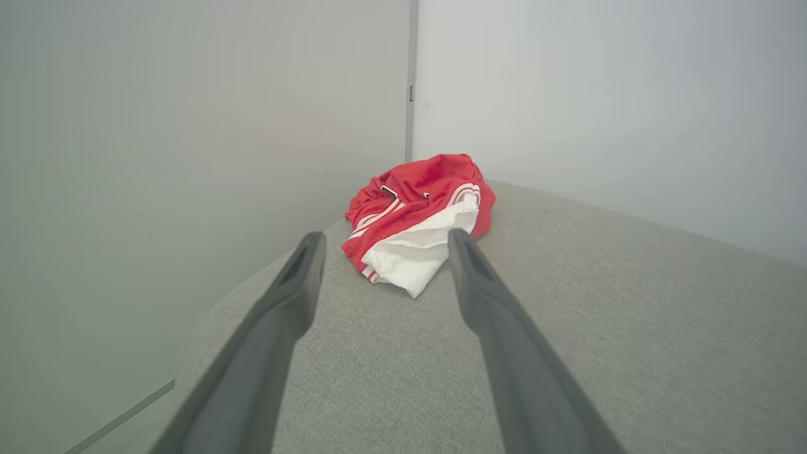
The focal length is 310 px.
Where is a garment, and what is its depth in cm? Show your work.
Pixel: (430, 197)
Edges: (358, 271), (473, 163)
Apparent span = sqrt((473 - 358)**2 + (271 - 163)**2) = 158 px
Physical span ~ 17.4 cm
Distance from the camera = focal length * physical span / apparent span = 310 * 17.4 / 158 = 34.1 cm
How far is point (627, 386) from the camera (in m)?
0.208
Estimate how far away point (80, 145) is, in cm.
31.3
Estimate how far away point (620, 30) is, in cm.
50.6
